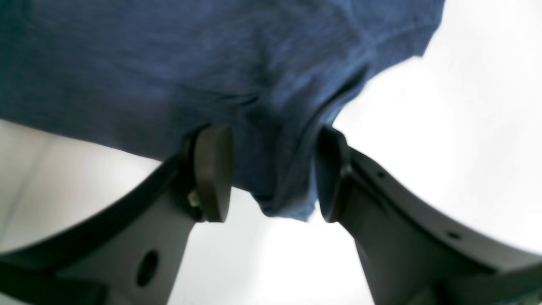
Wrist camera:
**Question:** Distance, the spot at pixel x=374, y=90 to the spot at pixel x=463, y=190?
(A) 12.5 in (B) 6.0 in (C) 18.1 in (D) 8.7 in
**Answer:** (B) 6.0 in

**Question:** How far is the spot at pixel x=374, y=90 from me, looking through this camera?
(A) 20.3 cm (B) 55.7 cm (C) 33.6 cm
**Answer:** (A) 20.3 cm

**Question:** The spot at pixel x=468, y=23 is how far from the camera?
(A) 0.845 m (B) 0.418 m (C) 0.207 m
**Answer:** (C) 0.207 m

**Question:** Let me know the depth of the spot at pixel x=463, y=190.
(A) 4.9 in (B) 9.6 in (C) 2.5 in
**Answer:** (B) 9.6 in

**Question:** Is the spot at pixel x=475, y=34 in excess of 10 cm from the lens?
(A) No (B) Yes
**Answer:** (B) Yes

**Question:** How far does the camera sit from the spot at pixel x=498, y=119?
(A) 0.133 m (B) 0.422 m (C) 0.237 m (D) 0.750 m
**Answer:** (C) 0.237 m

